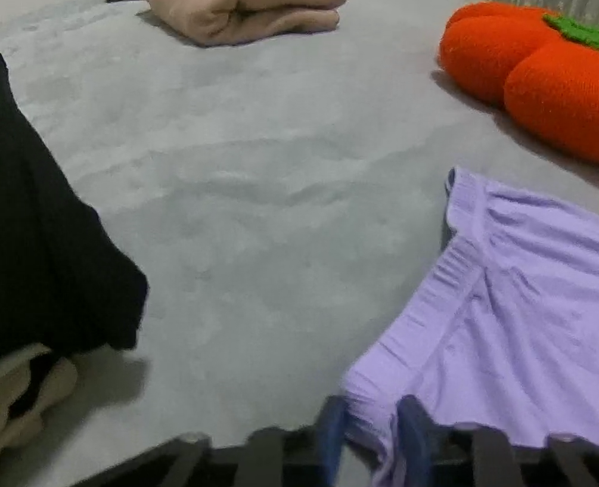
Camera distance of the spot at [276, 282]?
About 216 mm
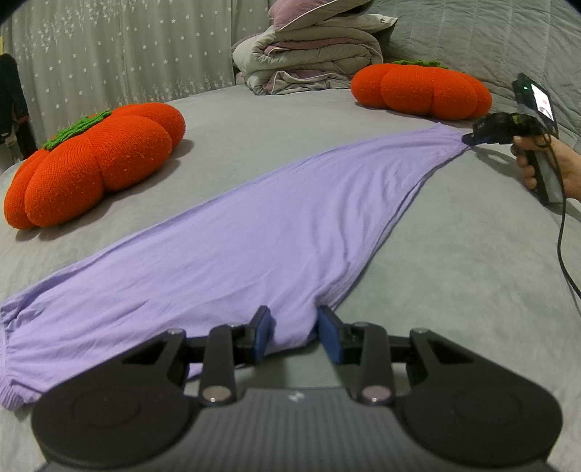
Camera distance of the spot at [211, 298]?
About 171 mm
